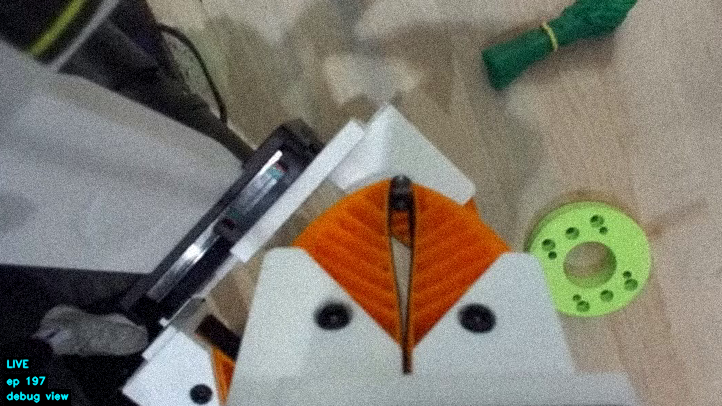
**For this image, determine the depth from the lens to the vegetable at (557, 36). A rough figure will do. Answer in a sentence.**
From the look of it, the vegetable at (557, 36) is 32 centimeters from the camera.

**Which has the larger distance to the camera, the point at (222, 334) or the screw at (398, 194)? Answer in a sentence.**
From the camera's viewpoint, the farther of the point at (222, 334) and the screw at (398, 194) is the point at (222, 334).

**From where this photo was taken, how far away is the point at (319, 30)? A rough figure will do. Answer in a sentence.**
The range from the camera to the point at (319, 30) is 36 centimeters.

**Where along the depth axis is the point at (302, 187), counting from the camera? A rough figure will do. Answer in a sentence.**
The photo places the point at (302, 187) at a depth of 20 centimeters.

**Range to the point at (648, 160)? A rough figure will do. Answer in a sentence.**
The estimated depth of the point at (648, 160) from the camera is 35 centimeters.

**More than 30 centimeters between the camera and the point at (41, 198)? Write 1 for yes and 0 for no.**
0

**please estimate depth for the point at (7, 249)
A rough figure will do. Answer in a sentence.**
The camera sees the point at (7, 249) at a depth of 14 centimeters.

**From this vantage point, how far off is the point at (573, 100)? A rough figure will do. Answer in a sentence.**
The point at (573, 100) lies at roughly 35 centimeters from the camera.

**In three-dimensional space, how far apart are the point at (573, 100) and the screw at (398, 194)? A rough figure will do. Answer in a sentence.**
The Euclidean distance from the point at (573, 100) to the screw at (398, 194) measures 23 centimeters.

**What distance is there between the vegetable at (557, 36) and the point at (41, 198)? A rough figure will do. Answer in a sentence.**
The real-world distance between the vegetable at (557, 36) and the point at (41, 198) is approximately 30 centimeters.

